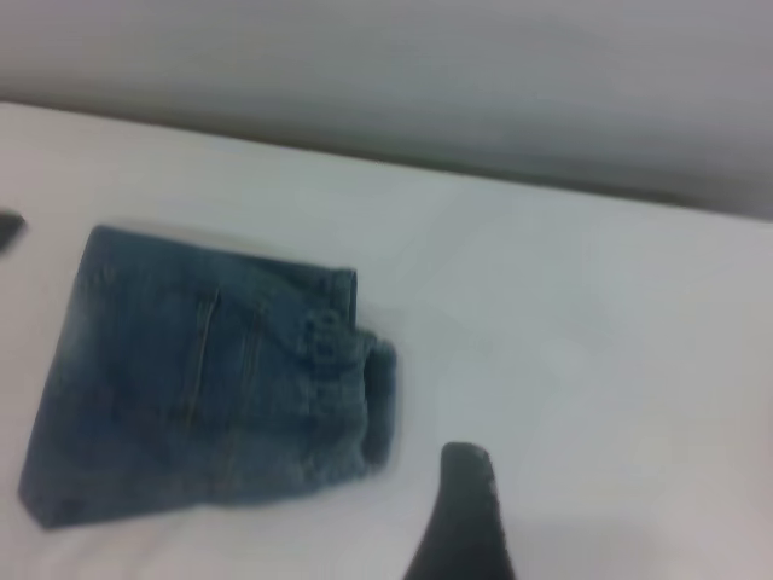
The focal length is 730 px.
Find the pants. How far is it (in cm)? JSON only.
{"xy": [195, 375], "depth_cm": 57.0}
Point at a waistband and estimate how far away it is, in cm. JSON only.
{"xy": [350, 388], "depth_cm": 54.4}
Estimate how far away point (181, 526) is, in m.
0.575
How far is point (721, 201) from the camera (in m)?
0.782
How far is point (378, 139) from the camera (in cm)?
78.4
